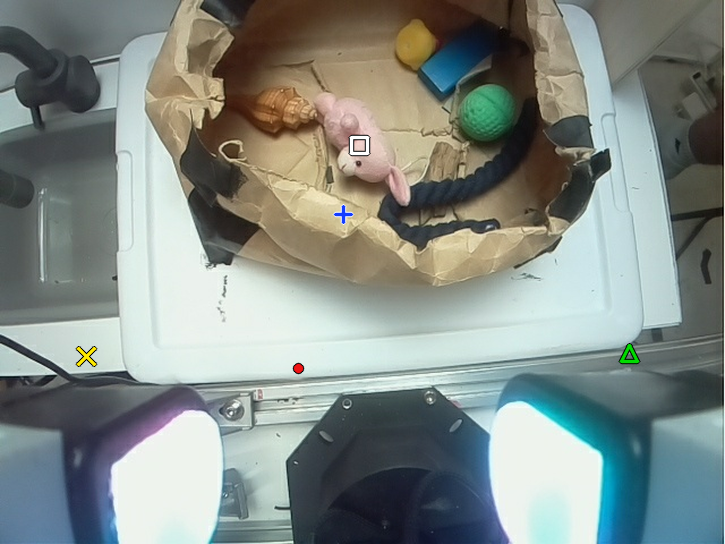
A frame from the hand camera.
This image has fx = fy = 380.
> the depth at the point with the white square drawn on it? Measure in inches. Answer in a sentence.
The depth of the point with the white square drawn on it is 10.2 inches.
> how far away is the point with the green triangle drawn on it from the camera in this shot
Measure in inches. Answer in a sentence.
The range from the camera to the point with the green triangle drawn on it is 11.9 inches.
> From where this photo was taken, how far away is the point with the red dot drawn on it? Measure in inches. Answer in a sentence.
The distance from the camera to the point with the red dot drawn on it is 11.7 inches.
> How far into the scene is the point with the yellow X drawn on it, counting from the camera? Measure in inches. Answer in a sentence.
The estimated depth of the point with the yellow X drawn on it from the camera is 13.4 inches.
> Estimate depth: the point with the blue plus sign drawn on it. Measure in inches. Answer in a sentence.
In camera coordinates, the point with the blue plus sign drawn on it has a depth of 7.3 inches.
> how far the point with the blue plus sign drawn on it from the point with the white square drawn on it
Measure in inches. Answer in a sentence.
Going straight from the point with the blue plus sign drawn on it to the point with the white square drawn on it covers 3.8 inches.
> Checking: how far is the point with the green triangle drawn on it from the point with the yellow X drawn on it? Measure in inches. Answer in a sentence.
The vector from the point with the green triangle drawn on it to the point with the yellow X drawn on it has a length of 19.2 inches.
